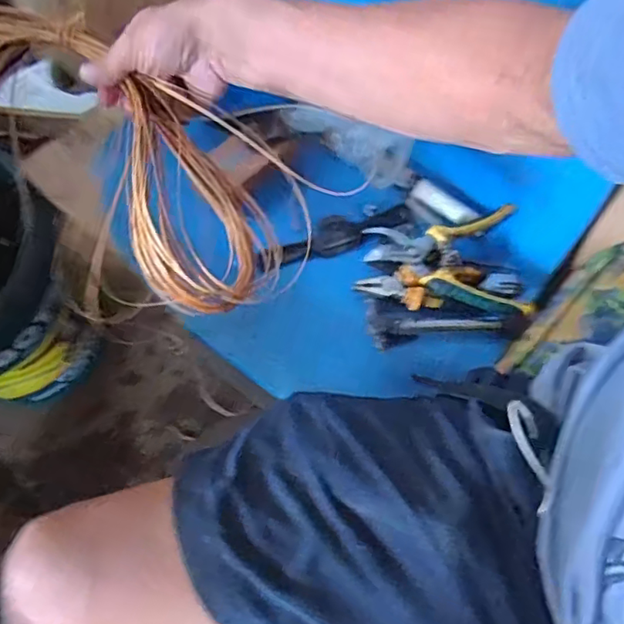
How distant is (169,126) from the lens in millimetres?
497

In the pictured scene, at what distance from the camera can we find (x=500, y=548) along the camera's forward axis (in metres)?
0.362

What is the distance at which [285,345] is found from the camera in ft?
1.995

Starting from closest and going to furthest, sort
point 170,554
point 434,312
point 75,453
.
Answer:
point 170,554 → point 434,312 → point 75,453

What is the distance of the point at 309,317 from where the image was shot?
0.625 meters

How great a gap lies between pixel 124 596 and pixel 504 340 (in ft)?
1.511

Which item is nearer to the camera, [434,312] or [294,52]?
[294,52]

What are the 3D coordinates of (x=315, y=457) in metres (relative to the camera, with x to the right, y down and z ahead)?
(0.002, 0.103, 0.392)

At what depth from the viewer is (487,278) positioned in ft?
2.229

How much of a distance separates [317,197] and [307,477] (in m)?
0.408

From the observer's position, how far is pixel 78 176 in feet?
2.192

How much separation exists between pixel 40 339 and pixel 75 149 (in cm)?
23.7

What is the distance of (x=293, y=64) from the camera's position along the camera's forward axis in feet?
1.414

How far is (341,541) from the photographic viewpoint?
375mm

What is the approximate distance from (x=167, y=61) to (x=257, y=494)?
336mm

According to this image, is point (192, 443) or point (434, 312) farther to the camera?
point (192, 443)

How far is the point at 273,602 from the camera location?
0.376m

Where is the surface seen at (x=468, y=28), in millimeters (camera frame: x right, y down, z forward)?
(96, -174, 372)

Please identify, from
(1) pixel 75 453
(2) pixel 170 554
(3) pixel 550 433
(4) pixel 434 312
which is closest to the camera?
(2) pixel 170 554

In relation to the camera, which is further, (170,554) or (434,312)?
(434,312)

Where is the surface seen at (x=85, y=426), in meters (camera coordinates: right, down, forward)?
(-0.360, 0.181, 0.861)

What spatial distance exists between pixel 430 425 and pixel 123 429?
1.958 feet

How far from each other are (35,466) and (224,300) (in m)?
0.590
